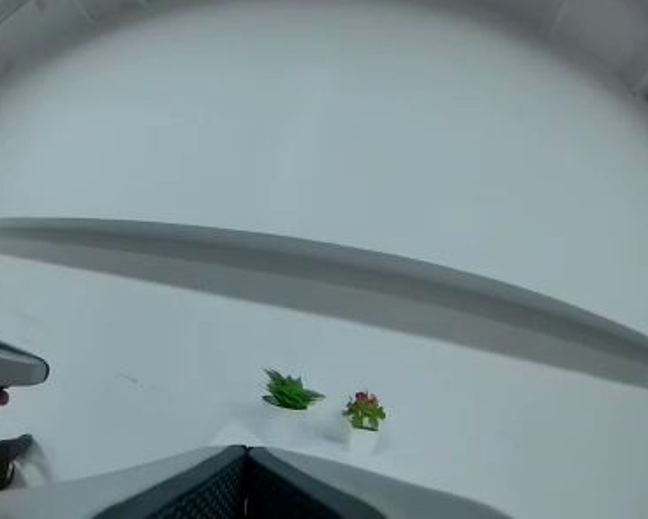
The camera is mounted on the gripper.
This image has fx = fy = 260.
Point (428, 252) has a depth from the camera of 0.661 m.
The distance between the camera and point (388, 358) comes out to 0.731 m.
Seen from the camera, point (455, 275) lies at a depth of 0.693 m.
